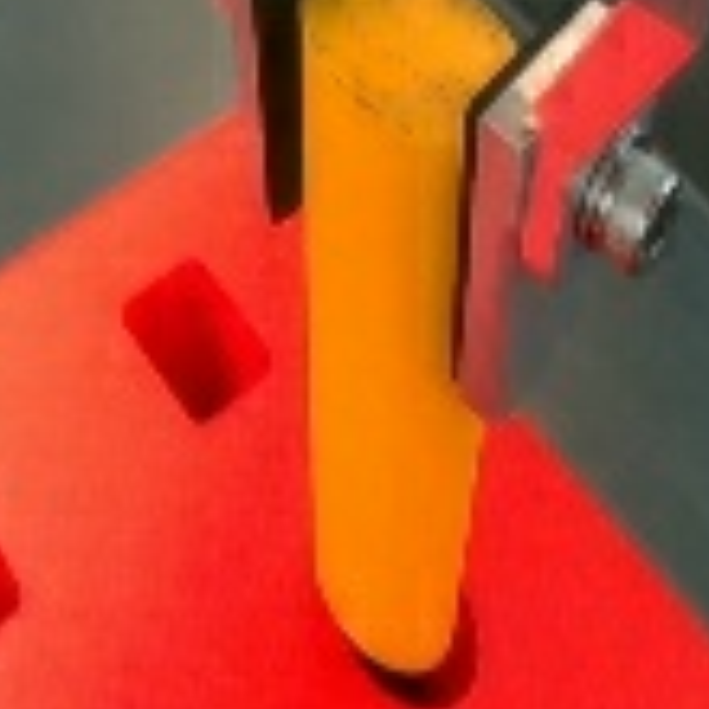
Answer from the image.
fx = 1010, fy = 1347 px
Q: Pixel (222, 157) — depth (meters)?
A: It's about 0.278 m away.
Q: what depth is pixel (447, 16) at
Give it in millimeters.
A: It's 131 mm away.
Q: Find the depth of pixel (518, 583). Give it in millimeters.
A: 217 mm from the camera.
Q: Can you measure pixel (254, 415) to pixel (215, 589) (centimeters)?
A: 3.6 cm or so.
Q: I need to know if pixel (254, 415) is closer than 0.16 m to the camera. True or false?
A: false
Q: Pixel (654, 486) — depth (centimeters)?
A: Close to 29.1 cm.
